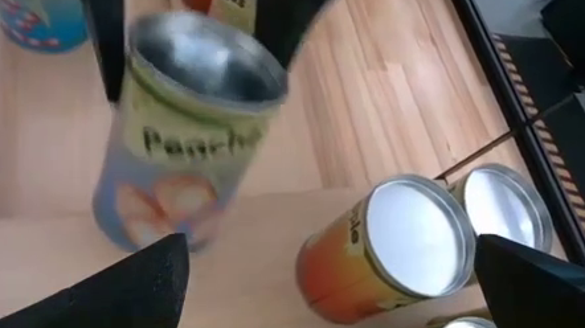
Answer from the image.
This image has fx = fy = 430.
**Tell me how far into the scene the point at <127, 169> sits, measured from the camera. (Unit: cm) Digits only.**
19

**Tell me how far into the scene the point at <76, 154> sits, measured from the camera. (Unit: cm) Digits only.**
32

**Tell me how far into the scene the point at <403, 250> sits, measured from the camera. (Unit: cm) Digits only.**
22

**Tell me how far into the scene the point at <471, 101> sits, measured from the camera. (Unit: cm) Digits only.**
52

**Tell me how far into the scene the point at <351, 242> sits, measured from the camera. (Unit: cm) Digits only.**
23

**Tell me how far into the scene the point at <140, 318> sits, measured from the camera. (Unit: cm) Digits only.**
8

